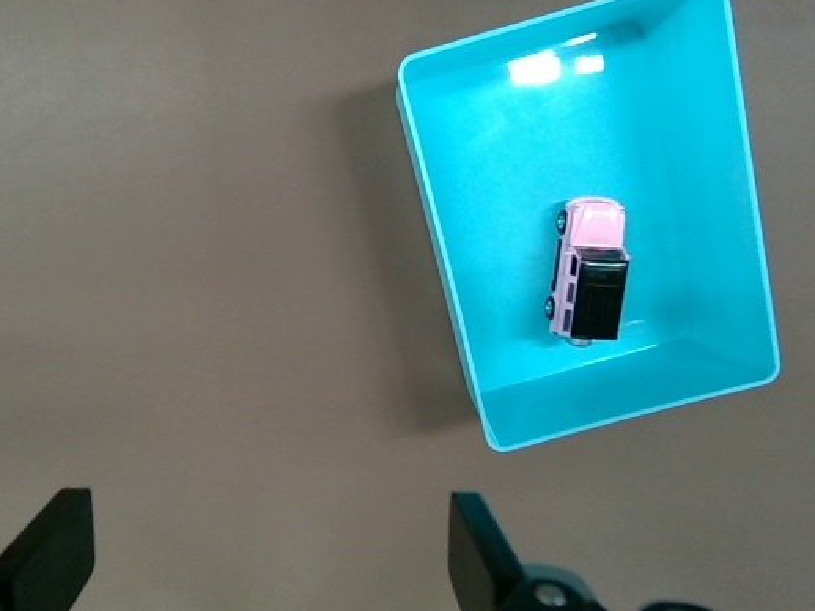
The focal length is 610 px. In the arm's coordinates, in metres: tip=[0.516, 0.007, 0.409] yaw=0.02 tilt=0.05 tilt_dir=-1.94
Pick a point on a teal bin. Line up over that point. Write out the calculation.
Teal bin: pixel (449, 281)
Going straight down, the gripper lands at: (309, 277)
Error right in the picture: about 0.113 m
Error up in the picture: about 0.008 m
Picture right, in the arm's axes = (cos(yaw), sin(yaw)) = (cos(0.02), sin(0.02)) = (1.000, 0.020)
Picture up, in the arm's axes = (-sin(yaw), cos(yaw)) = (-0.020, 1.000)
Move = error right * picture right + error up * picture up = 0.113 * (1.000, 0.020) + 0.008 * (-0.020, 1.000) = (0.113, 0.010) m
New position = tip + move = (0.516, 0.007) + (0.113, 0.010) = (0.629, 0.017) m
Length of the move = sqrt(0.113^2 + 0.010^2) = 0.113 m
Lined up to begin with (within 0.02 m)? 0.113 >= 0.02, so no
